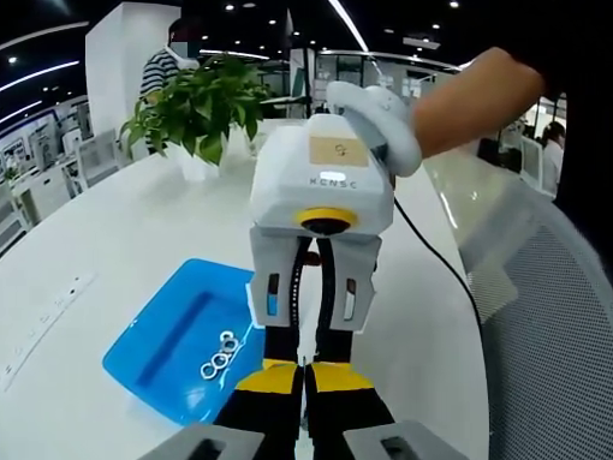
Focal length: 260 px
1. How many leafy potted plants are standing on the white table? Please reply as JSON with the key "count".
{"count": 1}
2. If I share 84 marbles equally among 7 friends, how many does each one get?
Each friend gets 12 marbles.
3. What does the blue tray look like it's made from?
Smooth plastic
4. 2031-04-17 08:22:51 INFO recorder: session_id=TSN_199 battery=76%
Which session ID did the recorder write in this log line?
The session ID in the log line is TSN_199.
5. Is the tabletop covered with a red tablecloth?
No, the tabletop is plain white with no red tablecloth on it.
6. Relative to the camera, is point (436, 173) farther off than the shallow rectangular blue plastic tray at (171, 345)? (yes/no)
Yes.
